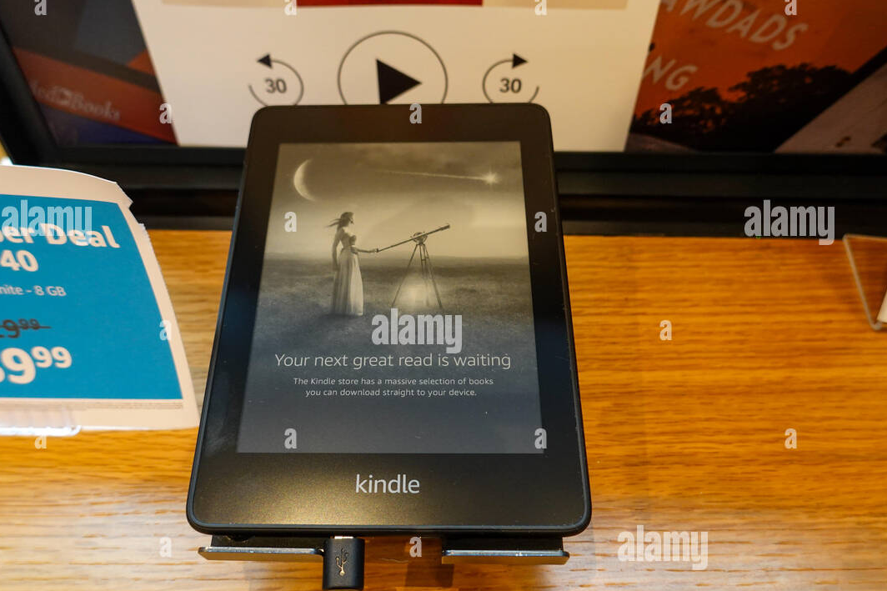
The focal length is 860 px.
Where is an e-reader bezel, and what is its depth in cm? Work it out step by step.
Location: (441, 475)
Endpoints: (373, 533), (424, 107)
Apparent span = √((424 − 373)² + (533 − 107)²) = 429 px
True span ≈ 13.4 cm
Depth = focal length × true span ÷ apparent span = 860 × 13.4 ÷ 429 = 26.9 cm
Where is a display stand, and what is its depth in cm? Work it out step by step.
Location: (352, 555)
Endpoints: (202, 555), (569, 555)
Apparent span = 569 − 202 = 367 px
True span ≈ 11.1 cm
Depth = focal length × true span ÷ apparent span = 860 × 11.1 ÷ 367 = 26.0 cm
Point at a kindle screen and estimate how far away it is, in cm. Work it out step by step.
Location: (395, 304)
Endpoints: (369, 452), (421, 144)
Apparent span = √((421 − 369)² + (452 − 144)²) = 312 px
True span ≈ 10.7 cm
Depth = focal length × true span ÷ apparent span = 860 × 10.7 ÷ 312 = 29.5 cm
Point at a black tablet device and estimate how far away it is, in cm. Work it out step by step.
Location: (395, 332)
Endpoints: (373, 533), (415, 107)
Apparent span = √((415 − 373)² + (533 − 107)²) = 428 px
True span ≈ 14.4 cm
Depth = focal length × true span ÷ apparent span = 860 × 14.4 ÷ 428 = 28.9 cm
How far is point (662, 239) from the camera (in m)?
0.379
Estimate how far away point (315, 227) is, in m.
0.313
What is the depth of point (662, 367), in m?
0.338
